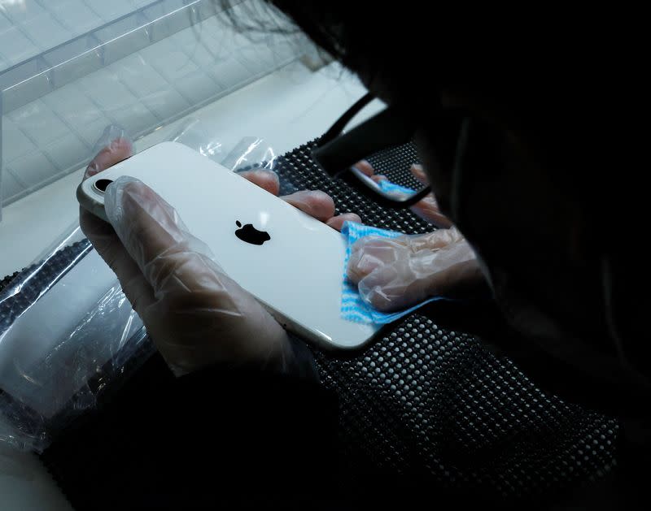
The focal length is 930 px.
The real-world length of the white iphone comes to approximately 14 cm.
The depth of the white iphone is 44 cm.
